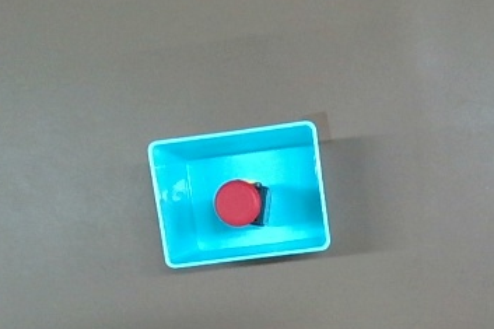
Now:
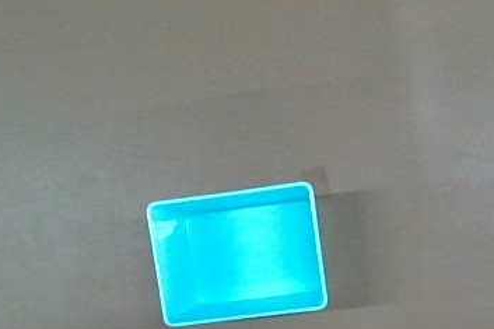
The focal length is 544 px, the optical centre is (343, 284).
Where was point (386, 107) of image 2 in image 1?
[389, 51]
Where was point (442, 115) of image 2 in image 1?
[445, 60]
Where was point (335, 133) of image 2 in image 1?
[337, 78]
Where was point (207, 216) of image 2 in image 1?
[208, 161]
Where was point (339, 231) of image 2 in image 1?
[340, 177]
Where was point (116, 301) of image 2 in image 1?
[116, 248]
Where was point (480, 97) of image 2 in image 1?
[483, 42]
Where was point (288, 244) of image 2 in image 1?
[290, 189]
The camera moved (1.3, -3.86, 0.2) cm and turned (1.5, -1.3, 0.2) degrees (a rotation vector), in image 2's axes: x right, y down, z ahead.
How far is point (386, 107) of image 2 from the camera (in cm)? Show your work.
In image 1: (389, 51)
Lens distortion: small
With the camera's turn undone = (389, 51) rotated by (-1.5, 1.3, -0.2) degrees = (400, 67)
Shift in y = 67 - 107 = -40 px
Pixels from centre = 67 - 284 = -217 px
Depth = (focal length * move down - pixels from centre * move ahead) / shift = (544 * (-3.86) - (-217) * 0.2) / (-40) = (-2099.84 - (-43.4)) / (-40) = -2056.44 / (-40) = 51.4 cm
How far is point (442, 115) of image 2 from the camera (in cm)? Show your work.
In image 1: (445, 60)
Lens distortion: small
With the camera's turn undone = (445, 60) rotated by (-1.5, 1.3, -0.2) degrees = (456, 75)
Shift in y = 75 - 115 = -40 px
Pixels from centre = 75 - 284 = -209 px
Depth = (focal length * move down - pixels from centre * move ahead) / shift = (544 * (-3.86) - (-209) * 0.2) / (-40) = (-2099.84 - (-41.8)) / (-40) = -2058.04 / (-40) = 51.5 cm
